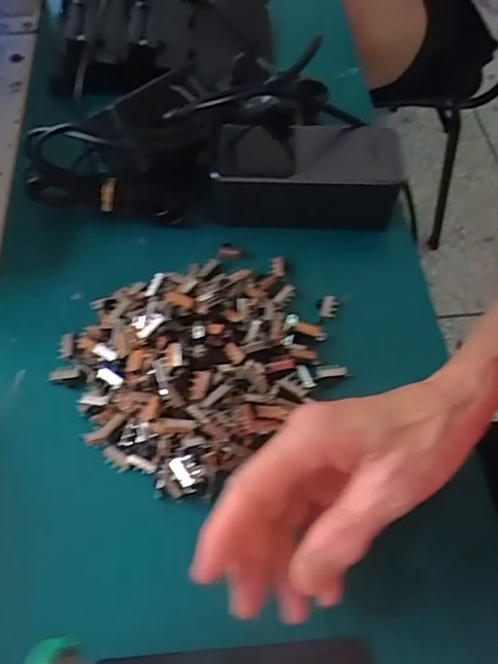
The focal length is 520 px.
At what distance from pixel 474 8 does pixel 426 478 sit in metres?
0.90

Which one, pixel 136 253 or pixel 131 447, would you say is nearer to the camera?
pixel 131 447

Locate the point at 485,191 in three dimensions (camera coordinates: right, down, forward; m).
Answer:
(0.645, -0.383, 1.419)

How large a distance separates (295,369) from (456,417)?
10.7cm

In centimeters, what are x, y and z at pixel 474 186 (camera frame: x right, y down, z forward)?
(61.9, -40.0, 142.8)

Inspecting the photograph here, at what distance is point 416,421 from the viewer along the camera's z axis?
0.23 metres

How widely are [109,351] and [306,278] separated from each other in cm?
13.9

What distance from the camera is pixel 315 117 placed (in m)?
0.35

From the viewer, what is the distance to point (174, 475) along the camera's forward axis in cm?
28.6

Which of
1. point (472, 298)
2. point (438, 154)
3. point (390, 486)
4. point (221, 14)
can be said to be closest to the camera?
point (390, 486)

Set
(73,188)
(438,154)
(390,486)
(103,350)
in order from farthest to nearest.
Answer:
(438,154), (73,188), (103,350), (390,486)

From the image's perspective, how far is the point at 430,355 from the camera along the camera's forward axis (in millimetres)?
324

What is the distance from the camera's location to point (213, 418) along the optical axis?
0.29 metres

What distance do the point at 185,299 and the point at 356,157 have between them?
0.512ft

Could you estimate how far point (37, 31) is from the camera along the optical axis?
493mm

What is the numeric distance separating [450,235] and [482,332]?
45.27 inches

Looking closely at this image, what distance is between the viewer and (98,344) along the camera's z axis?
32.0 centimetres

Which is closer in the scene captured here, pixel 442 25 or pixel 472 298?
pixel 442 25

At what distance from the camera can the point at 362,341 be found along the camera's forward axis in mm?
336

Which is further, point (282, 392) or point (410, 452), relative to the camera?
point (282, 392)

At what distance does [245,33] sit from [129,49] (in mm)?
149

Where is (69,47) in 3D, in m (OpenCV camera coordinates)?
(-0.143, -0.227, 0.411)

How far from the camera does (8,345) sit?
341mm
